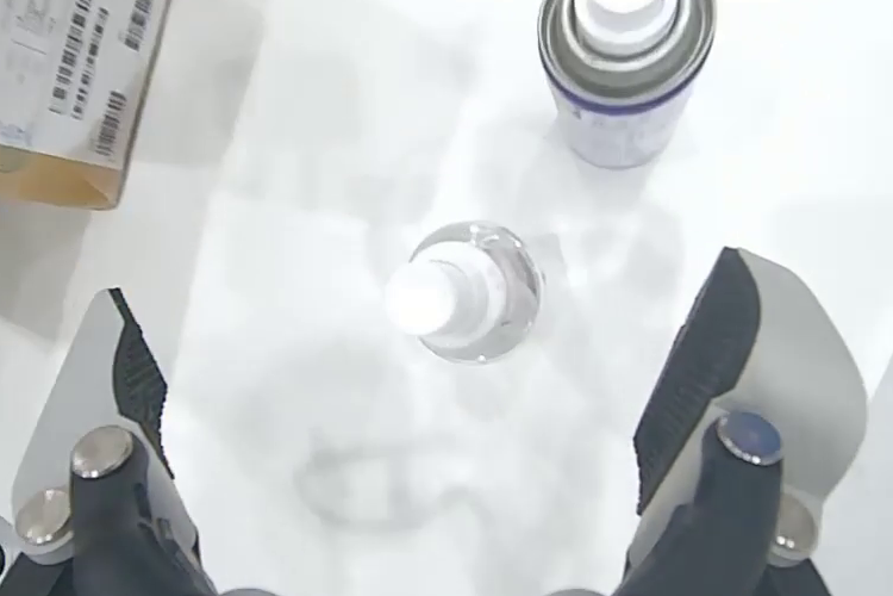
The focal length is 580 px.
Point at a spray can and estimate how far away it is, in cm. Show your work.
Location: (626, 66)
Endpoints: (539, 14), (694, 82)
Size in pixels = sqrt((694 - 539)^2 + (82 - 14)^2) = 169 px
Actual size: about 4.5 cm
Depth = focal length * actual size / size in pixels = 580 * 4.5 / 169 = 15.4 cm
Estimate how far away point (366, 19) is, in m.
0.274
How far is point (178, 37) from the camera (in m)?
0.307
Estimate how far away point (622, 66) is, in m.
0.142
